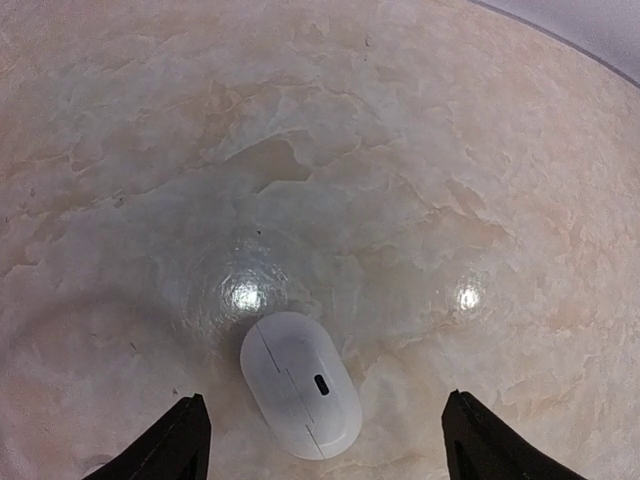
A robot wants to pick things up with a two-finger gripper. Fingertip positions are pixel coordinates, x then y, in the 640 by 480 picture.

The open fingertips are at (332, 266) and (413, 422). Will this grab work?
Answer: No

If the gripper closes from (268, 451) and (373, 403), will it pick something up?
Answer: Yes

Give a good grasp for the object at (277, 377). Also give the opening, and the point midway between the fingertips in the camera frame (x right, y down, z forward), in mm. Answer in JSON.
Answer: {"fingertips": [[236, 413], [360, 353]], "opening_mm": 62, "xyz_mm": [-9, 64, 147]}

